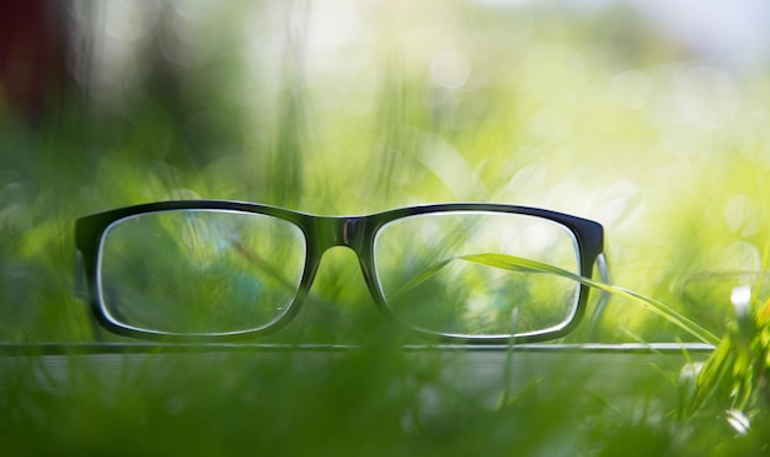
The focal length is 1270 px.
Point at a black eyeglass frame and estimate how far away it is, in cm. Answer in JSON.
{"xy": [319, 245], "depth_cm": 33.5}
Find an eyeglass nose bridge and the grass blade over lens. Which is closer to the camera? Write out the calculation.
Eyeglass nose bridge: pixel (340, 232), depth ≈ 34.9 cm
Grass blade over lens: pixel (570, 275), depth ≈ 27.7 cm
Compare the depths: 27.7 < 34.9
Closer to the camera: grass blade over lens
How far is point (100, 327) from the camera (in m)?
0.328
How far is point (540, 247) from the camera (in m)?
0.365
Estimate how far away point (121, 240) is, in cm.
34.7
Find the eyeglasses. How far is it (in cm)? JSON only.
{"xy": [289, 248], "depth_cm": 33.6}
